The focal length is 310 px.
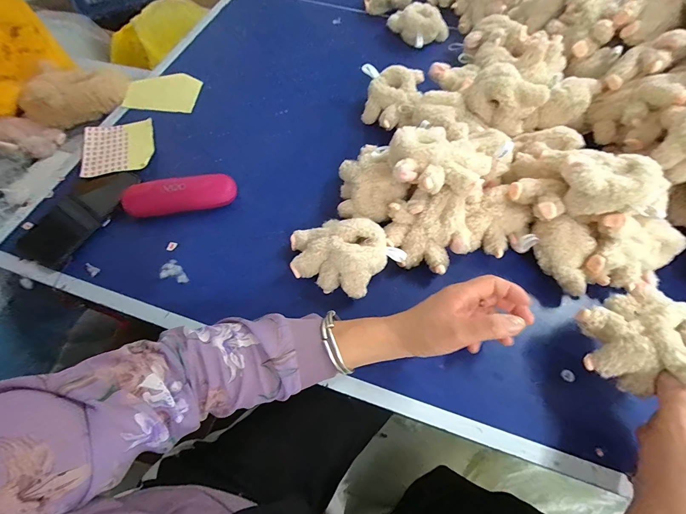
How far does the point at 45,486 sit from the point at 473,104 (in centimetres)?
58.5

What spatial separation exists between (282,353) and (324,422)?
0.197 metres

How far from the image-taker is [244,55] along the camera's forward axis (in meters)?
0.652

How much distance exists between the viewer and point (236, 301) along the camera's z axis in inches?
15.96

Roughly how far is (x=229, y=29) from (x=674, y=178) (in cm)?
81.5

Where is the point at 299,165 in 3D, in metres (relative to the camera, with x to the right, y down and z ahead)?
(-0.071, -0.148, 0.510)

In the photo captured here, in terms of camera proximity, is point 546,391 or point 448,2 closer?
point 546,391

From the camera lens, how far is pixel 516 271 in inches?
16.72

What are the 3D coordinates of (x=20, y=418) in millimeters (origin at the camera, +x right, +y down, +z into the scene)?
(-201, 100, 196)

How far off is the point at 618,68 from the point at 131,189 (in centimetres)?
72.2

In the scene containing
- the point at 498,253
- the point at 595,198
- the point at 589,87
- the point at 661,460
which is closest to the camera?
the point at 661,460

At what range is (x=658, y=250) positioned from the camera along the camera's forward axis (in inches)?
14.71

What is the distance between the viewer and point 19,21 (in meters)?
0.441

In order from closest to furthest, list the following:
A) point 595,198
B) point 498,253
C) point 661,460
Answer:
point 661,460 < point 595,198 < point 498,253

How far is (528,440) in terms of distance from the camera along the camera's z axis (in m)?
0.330

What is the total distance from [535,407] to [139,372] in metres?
0.401

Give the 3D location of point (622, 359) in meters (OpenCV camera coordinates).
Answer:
(0.272, 0.100, 0.306)

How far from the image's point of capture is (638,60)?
44.5 cm

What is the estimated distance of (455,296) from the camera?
1.052 feet

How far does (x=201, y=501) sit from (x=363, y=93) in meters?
0.634

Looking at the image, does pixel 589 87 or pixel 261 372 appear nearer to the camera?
pixel 261 372

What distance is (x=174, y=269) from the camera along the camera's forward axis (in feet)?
1.341

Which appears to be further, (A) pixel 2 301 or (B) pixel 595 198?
(A) pixel 2 301
